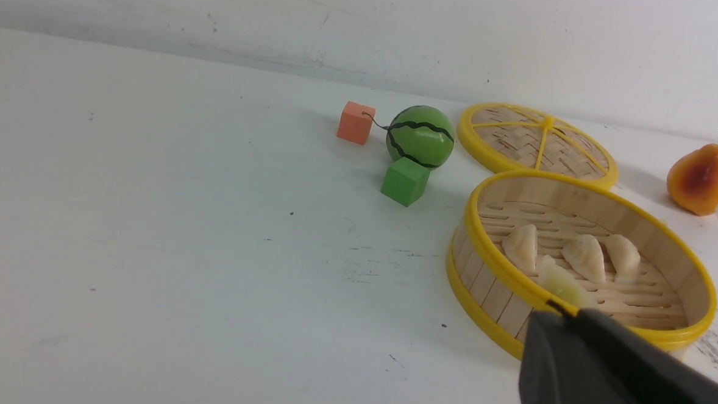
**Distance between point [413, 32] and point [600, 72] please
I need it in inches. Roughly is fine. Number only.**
12

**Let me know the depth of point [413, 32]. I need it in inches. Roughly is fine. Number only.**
32

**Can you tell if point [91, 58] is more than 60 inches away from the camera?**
No

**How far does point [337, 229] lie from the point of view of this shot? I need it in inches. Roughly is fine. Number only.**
21

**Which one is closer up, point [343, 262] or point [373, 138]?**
point [343, 262]

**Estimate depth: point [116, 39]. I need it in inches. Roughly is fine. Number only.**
30

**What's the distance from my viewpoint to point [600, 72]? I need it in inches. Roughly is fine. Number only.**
34

